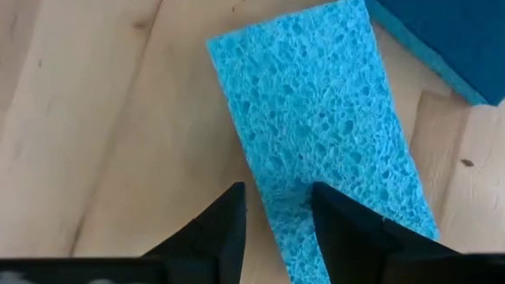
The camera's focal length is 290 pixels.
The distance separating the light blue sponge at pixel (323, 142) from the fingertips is 25 millimetres.
